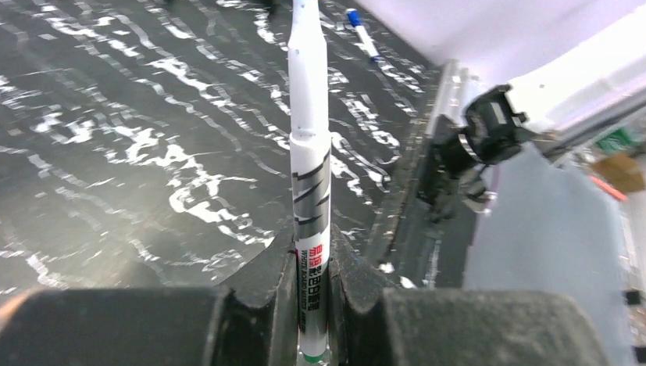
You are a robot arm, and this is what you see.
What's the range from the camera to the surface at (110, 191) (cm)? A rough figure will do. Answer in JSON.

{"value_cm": 30}

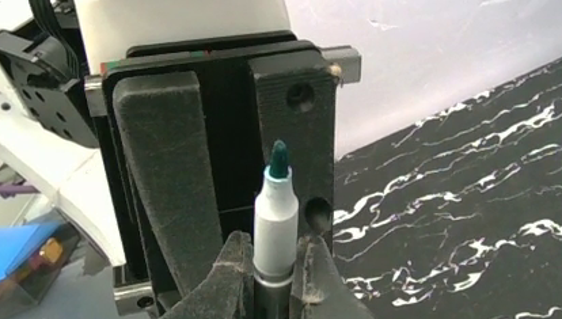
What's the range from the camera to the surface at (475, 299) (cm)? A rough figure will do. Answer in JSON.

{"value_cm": 45}

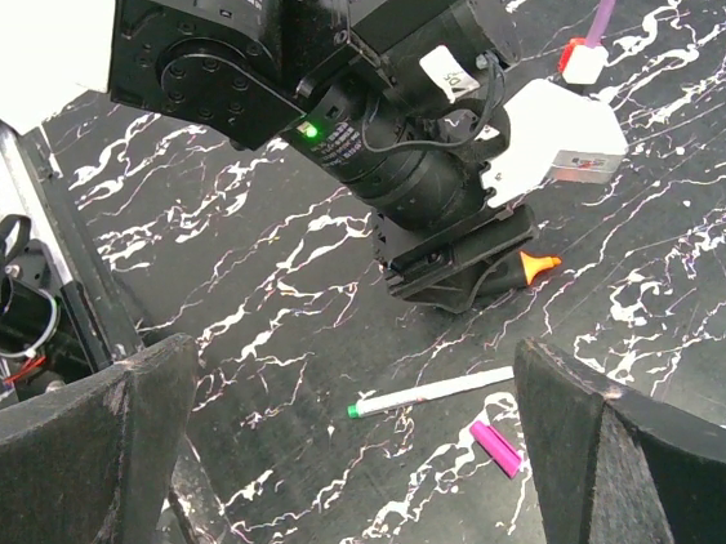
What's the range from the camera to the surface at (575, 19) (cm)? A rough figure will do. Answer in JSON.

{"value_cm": 52}

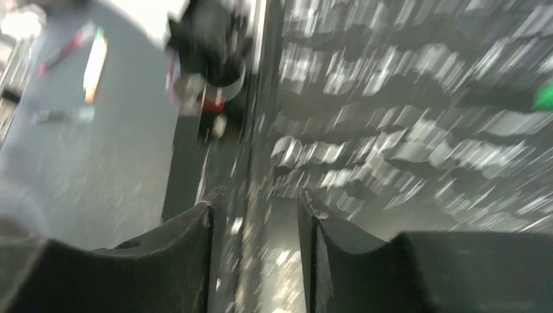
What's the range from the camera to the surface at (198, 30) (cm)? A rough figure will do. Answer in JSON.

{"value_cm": 31}

